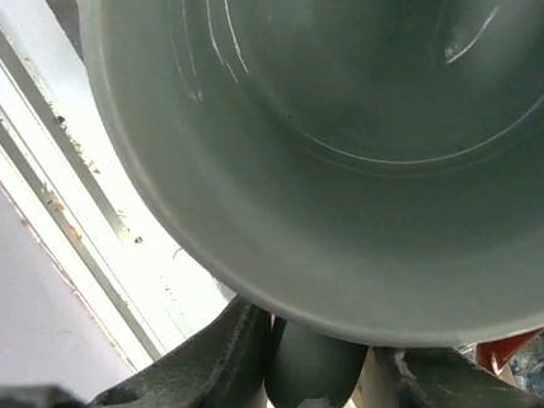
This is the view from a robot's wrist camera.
Give me the range from the camera to the grey-green mug located at (460,102). Answer in centimeters. Roughly is fine. Format: JSON
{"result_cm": 12}
From the handle located at (313,384), how far is the grey-green mug located at (460,102)? Answer in centimeters. Roughly is fine. Format: JSON
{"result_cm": 7}
Estimate depth: the handle located at (313,384). Answer in centimeters. Roughly is fine. Format: JSON
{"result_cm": 11}
How much distance separates the camera from the surface at (14,137)? Answer in centimeters. Roughly is fine. Format: JSON
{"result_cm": 23}
Not the pixel distance, the real one: how far is the surface at (43,286) from the surface at (378,54)? Answer in centimeters. Roughly is fine. Format: JSON
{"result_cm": 18}
The surface at (40,306) and the surface at (281,258): which is further from the camera? Format: JSON
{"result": "surface at (40,306)"}
